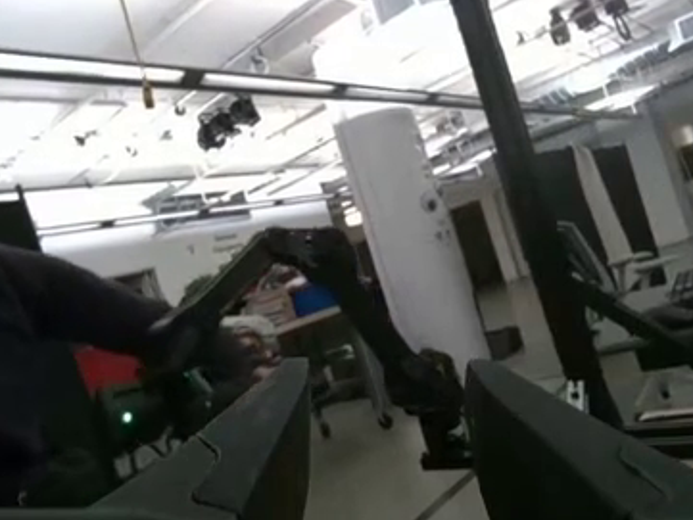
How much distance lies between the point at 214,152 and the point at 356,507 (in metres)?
3.126

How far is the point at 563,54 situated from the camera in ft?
15.513

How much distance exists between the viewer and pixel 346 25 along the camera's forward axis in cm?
434.3

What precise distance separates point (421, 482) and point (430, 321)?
133.4 centimetres

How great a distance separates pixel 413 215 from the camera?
4.326 metres

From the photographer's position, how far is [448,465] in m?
0.914

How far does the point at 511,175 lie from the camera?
2.548 ft

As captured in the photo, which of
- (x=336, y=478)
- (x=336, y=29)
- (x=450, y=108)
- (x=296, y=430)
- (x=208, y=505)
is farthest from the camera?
(x=450, y=108)

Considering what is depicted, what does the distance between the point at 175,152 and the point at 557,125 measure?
300.4 centimetres

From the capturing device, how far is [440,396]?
0.909m

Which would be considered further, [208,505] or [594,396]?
[594,396]

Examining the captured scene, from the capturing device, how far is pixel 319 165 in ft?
17.502

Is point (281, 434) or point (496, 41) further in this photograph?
point (496, 41)

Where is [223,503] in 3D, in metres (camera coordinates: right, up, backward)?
(-0.012, -0.024, -0.059)

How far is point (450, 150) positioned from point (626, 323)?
4.215m

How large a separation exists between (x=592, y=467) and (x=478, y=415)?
3.0cm

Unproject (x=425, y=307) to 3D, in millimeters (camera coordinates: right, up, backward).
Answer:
(539, -333, -4327)

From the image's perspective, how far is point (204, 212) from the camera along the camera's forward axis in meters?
5.148

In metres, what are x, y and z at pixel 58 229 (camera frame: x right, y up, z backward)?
(-2.278, 0.242, -4.866)

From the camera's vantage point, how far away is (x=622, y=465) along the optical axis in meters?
0.068

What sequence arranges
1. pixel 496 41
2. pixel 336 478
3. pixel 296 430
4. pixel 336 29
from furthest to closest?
pixel 336 29 → pixel 336 478 → pixel 496 41 → pixel 296 430

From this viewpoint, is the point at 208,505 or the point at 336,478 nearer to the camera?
the point at 208,505

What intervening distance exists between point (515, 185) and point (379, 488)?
9.476 ft
